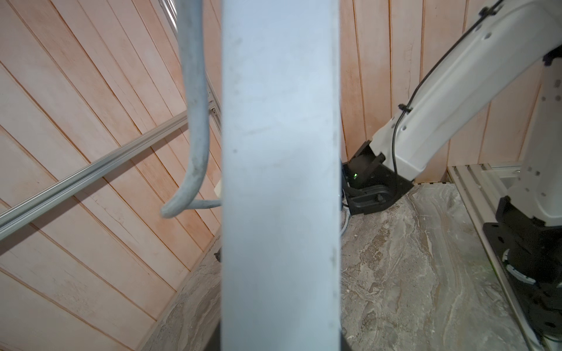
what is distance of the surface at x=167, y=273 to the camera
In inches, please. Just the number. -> 22.4
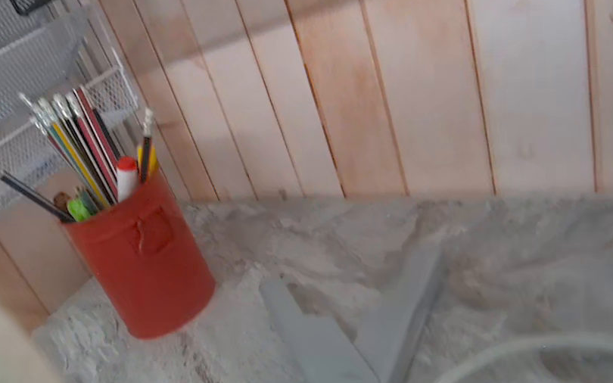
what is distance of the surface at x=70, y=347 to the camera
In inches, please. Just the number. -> 17.4
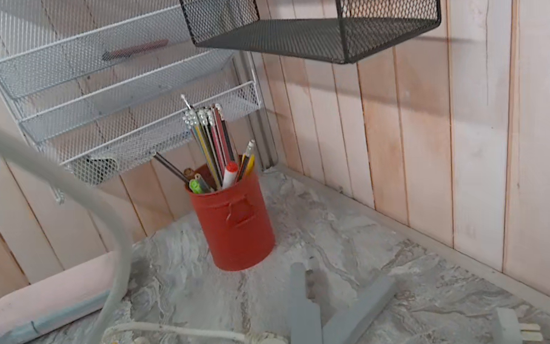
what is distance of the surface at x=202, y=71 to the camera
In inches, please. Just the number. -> 26.0
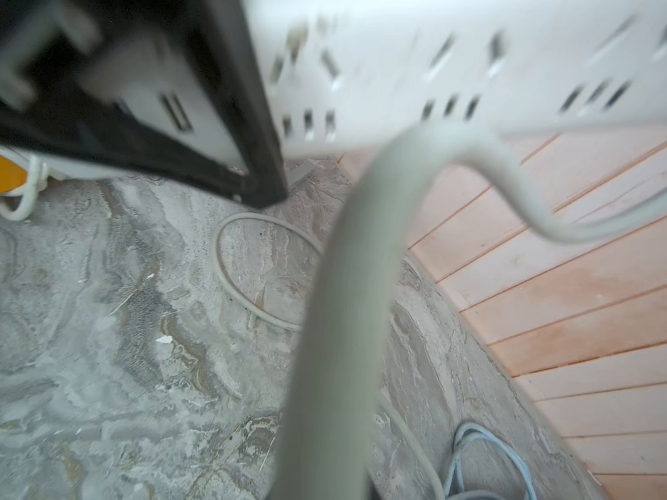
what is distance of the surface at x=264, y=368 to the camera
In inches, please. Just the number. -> 11.4
